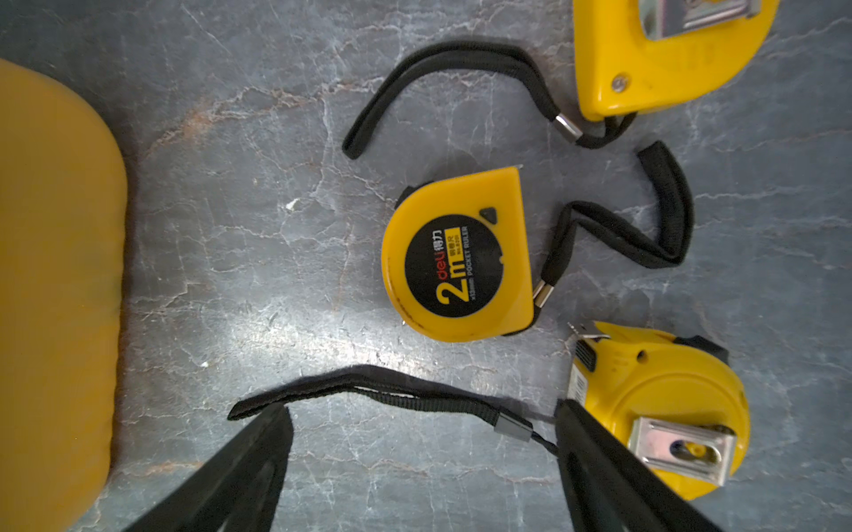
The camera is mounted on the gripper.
**Relative to the hand, does the tape measure at (658, 386) fall on the left or right?**
For alignment with the tape measure at (658, 386), the direction of travel is right.

**Determine if the end effector, advanced 4 cm along its pointing direction, would still be short of the black strap at (498, 58).**
Yes

**sideways move needed to align with the black strap at (498, 58), in cm? A rough figure will do.**
Compared with the fingertips, the black strap at (498, 58) sits off to the side by 3 cm to the right.

